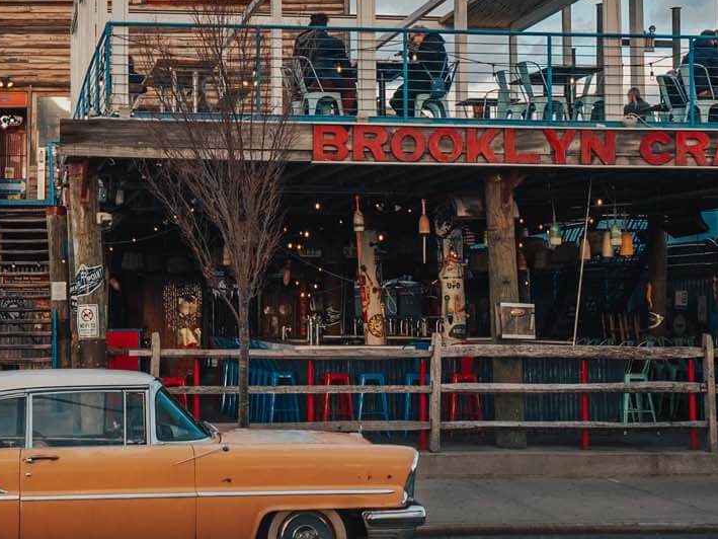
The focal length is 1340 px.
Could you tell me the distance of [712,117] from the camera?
17.4 meters

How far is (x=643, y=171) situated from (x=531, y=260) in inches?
190

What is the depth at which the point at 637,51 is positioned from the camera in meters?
19.6

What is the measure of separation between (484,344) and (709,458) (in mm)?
2640

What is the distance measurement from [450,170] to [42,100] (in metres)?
11.8

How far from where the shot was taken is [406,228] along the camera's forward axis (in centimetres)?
2301

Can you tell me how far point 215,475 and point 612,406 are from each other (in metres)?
9.72

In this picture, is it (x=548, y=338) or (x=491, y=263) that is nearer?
(x=491, y=263)

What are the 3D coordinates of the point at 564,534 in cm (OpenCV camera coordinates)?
(165, 215, 1141)

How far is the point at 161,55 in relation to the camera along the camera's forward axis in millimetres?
15869

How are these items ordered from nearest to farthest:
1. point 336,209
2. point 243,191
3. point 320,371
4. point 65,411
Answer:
point 65,411
point 243,191
point 320,371
point 336,209

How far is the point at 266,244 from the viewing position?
45.9ft

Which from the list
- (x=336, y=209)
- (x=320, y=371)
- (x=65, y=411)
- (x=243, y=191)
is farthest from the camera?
(x=336, y=209)

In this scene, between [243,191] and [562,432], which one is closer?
[243,191]

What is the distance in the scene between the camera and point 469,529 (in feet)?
37.0

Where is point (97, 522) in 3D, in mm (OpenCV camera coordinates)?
(-1660, 1609, 8496)

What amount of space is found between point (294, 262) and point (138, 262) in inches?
112

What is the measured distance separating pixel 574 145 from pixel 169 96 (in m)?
4.92

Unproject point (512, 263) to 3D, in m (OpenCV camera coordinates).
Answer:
(1.85, -0.08, 16.65)

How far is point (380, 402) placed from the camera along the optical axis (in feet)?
53.9

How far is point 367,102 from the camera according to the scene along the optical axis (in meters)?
16.4

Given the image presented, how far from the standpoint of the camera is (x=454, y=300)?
17.5 meters
